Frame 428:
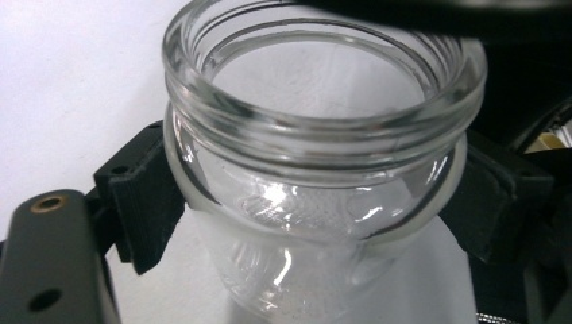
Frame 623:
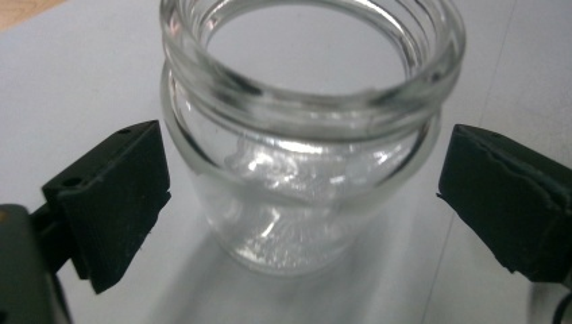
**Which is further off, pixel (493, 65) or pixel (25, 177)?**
Farther: pixel (493, 65)

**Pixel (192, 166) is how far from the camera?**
Depth: 14.5 cm.

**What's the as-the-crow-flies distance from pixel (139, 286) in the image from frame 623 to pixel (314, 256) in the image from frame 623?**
Around 7.5 cm, point to point.

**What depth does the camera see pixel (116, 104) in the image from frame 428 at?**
Its depth is about 22.4 cm.

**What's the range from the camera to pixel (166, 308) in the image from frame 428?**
Close to 14.7 cm.

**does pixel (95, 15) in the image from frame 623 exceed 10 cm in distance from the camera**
Yes

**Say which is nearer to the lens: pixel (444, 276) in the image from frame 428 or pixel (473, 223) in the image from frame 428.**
The nearer one is pixel (473, 223) in the image from frame 428.

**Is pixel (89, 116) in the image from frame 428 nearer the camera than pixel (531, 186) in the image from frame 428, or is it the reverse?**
That would be pixel (531, 186) in the image from frame 428.

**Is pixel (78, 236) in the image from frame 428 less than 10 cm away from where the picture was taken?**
Yes

